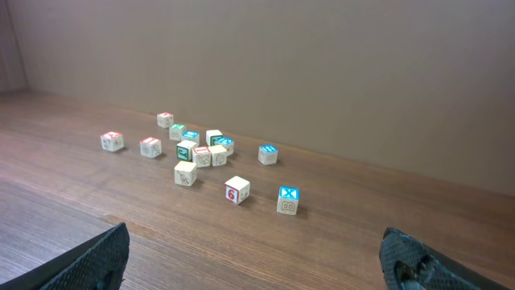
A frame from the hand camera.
* **fingertips to the cube at 236,184 along approach axis:** 27.8 centimeters
* **hand lateral shift for the cube at 236,184:** Left by 3.0 centimeters
